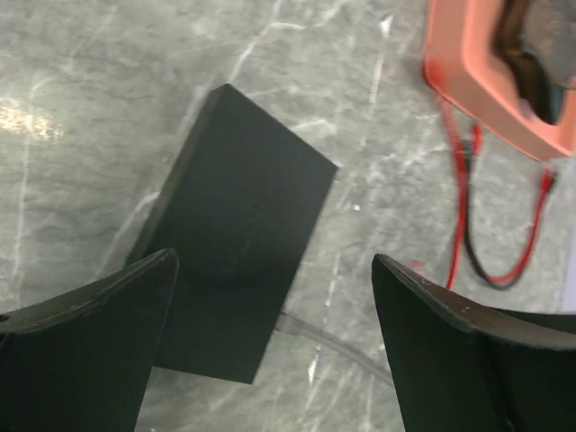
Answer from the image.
Is the spot at (290,335) more remote from the camera than the spot at (124,187)?
A. Yes
B. No
A
Find out if the spot at (496,224) is farther than 21 cm from the camera
A. Yes
B. No
A
Distance of the spot at (105,141) from the lens?
A. 19 cm
B. 10 cm
C. 5 cm
D. 3 cm
A
